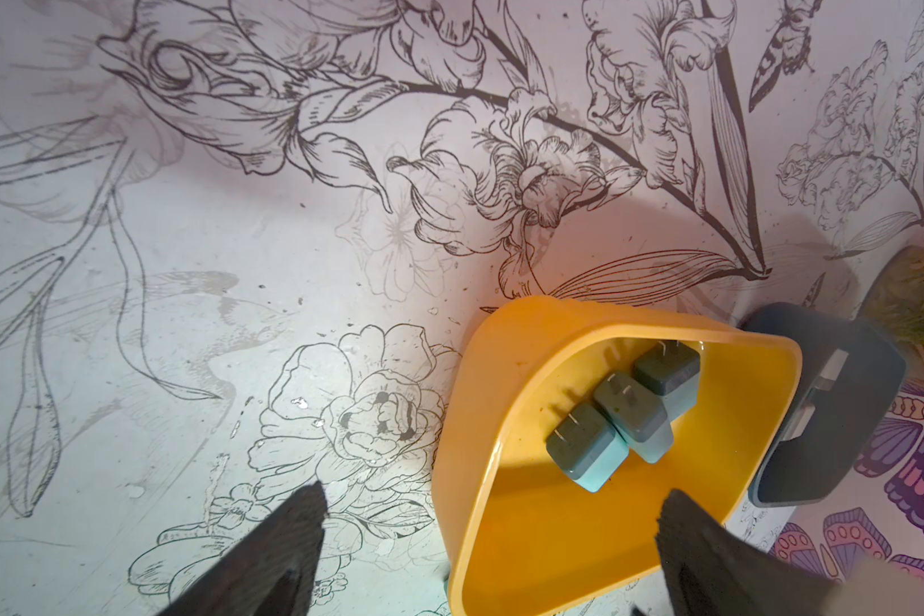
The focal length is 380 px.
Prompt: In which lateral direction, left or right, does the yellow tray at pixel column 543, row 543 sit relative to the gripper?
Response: right

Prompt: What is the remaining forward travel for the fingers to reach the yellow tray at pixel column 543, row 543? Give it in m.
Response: 0.08

